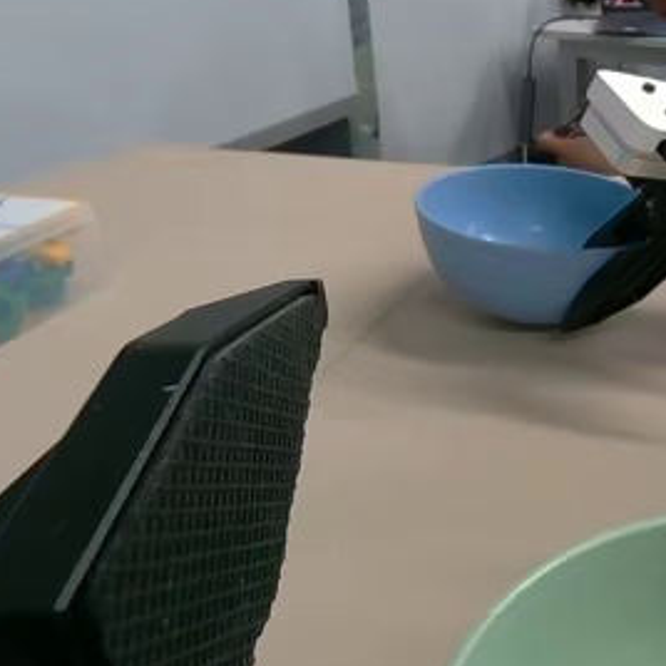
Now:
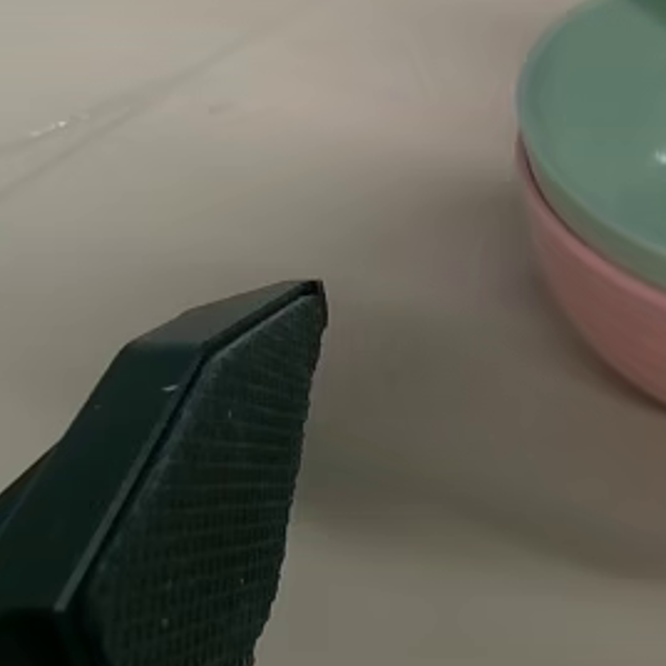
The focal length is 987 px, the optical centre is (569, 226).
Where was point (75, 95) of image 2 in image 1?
out of view
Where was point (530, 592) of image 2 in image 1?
out of view
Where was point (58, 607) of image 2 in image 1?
on the gripper
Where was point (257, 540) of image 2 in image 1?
on the gripper
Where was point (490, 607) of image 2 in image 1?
out of view
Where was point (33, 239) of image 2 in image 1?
out of view
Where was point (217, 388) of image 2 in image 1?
on the gripper
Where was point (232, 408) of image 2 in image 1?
on the gripper
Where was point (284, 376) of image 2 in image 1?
on the gripper
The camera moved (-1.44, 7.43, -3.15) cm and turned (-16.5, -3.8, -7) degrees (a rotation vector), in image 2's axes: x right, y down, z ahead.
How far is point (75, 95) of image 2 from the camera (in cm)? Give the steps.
Same point in image 1: out of view, so can't triangulate
Depth ≈ 36.6 cm
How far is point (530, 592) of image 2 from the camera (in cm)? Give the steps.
Same point in image 1: out of view, so can't triangulate
Depth ≈ 20.4 cm
